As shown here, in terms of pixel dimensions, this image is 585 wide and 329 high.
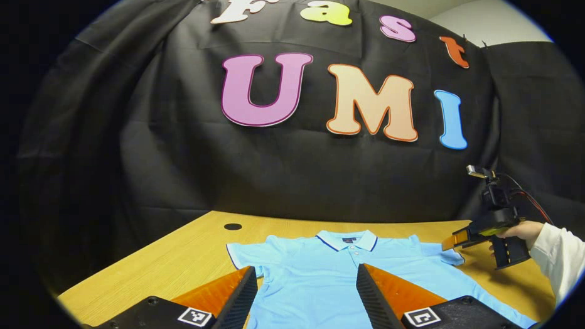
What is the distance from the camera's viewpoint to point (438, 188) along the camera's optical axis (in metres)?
0.584

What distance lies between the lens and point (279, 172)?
24.48 inches

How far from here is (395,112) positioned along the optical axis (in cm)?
59.1

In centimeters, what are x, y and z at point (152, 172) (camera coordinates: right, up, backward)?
(-51.9, -1.9, -61.4)

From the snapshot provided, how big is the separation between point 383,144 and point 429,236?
0.361 metres

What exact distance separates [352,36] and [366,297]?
0.869m

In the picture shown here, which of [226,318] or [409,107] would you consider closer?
[226,318]

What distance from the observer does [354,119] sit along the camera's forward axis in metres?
0.601

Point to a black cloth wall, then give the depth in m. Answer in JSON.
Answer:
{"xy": [297, 173], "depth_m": 0.619}

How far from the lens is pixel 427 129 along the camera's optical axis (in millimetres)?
585

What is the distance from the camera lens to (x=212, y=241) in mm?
414

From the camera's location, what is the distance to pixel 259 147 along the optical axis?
62.1 centimetres

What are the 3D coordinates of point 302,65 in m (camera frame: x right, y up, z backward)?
(0.027, 0.386, -0.612)

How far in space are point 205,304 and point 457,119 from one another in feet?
2.953

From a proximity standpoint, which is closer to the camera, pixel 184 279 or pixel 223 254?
pixel 184 279

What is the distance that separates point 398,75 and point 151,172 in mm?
986

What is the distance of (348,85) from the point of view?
0.602 m

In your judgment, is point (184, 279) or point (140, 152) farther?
point (140, 152)
